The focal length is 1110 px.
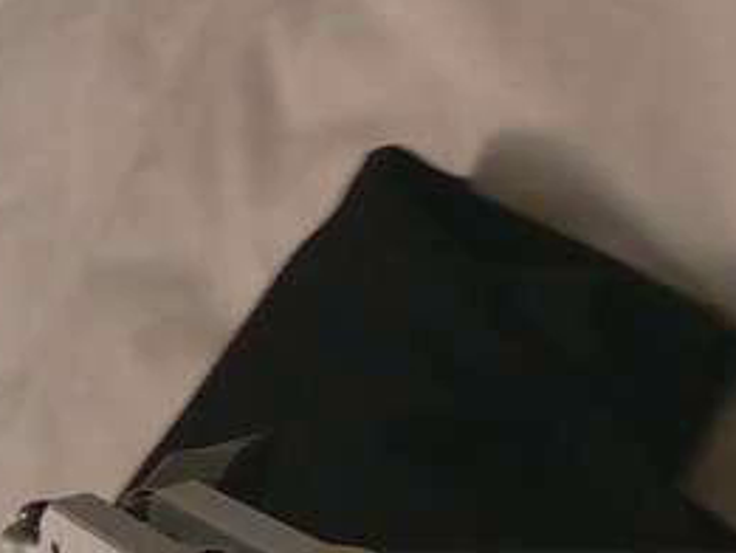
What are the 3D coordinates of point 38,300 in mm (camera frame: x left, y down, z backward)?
(139, 10, -491)

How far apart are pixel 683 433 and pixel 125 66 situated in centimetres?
38.9

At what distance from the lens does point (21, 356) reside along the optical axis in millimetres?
471

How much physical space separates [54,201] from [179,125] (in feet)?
0.347

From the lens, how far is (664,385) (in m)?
0.208

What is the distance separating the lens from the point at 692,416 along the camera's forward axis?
20.4 centimetres

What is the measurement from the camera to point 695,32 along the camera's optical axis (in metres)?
0.233

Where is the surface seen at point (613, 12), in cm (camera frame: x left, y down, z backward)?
(-5.9, -6.3, -25.7)

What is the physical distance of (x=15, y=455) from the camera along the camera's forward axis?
1.372 ft

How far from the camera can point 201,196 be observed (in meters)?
0.389

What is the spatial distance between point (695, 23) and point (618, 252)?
0.054m

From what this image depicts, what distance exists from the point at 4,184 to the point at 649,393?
0.440m

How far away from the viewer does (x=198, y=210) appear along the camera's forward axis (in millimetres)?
386

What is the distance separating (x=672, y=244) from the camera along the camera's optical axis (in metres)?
0.219

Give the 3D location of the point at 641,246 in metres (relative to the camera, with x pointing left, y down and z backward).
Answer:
(-0.057, -0.006, -0.225)

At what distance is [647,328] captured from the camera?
212mm
